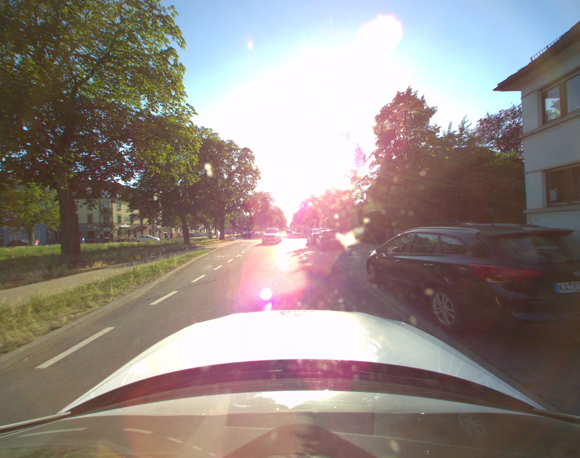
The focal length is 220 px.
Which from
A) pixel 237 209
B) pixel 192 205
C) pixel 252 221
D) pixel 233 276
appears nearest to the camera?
pixel 233 276

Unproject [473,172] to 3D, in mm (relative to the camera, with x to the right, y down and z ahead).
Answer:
(10617, -3243, 12867)

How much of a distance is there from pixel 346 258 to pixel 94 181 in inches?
443

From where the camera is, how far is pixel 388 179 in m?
18.8

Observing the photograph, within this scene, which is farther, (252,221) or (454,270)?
(252,221)

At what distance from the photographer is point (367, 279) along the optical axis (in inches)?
249

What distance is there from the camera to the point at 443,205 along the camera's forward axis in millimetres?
14015

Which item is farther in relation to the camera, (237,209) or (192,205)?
(237,209)

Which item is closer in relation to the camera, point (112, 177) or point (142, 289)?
point (142, 289)

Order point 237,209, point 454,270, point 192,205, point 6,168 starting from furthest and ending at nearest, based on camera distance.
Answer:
point 237,209, point 192,205, point 6,168, point 454,270

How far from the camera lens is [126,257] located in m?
11.0

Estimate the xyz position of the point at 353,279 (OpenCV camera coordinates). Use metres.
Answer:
(1.76, 1.52, 6.44)

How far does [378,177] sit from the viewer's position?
19.2 metres

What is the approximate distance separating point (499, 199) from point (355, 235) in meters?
10.0

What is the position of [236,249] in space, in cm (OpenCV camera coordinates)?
(-468, 173, 1770)

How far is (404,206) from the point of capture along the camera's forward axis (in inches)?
562

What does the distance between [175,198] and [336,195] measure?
908 inches

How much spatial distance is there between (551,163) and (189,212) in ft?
65.3

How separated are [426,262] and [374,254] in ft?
6.72

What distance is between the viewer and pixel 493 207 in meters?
13.5

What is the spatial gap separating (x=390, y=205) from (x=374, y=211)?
1129mm

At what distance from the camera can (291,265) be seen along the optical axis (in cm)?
915

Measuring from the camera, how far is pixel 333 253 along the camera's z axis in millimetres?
12820
